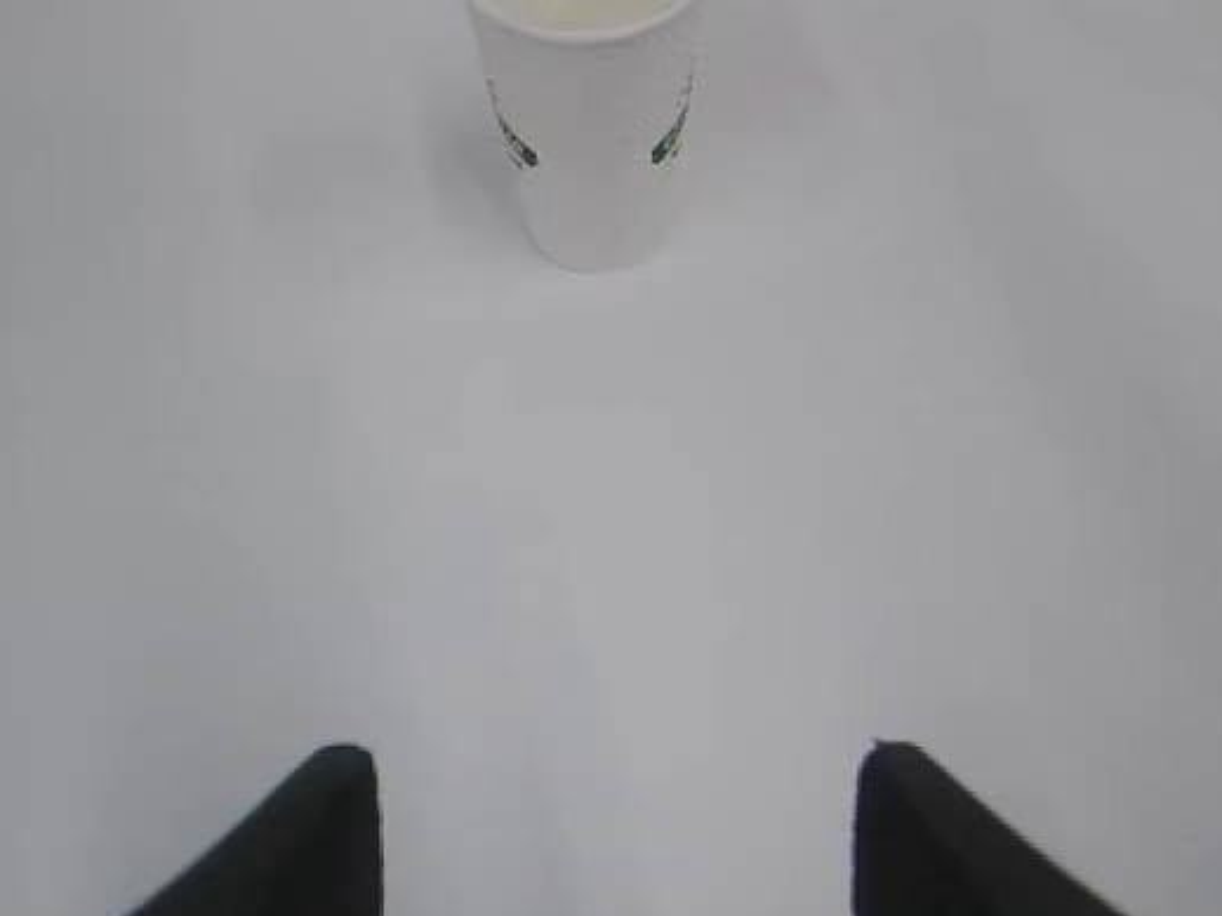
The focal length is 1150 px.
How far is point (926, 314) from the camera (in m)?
0.433
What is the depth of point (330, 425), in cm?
42.0
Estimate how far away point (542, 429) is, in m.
0.415
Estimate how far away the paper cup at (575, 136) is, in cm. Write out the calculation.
Physical span ≈ 6.4 cm
Edge pixels: (500, 136), (683, 136)
Apparent span = 683 - 500 = 183 px
Depth = focal length * physical span / apparent span = 1150 * 6.4 / 183 = 40.2 cm
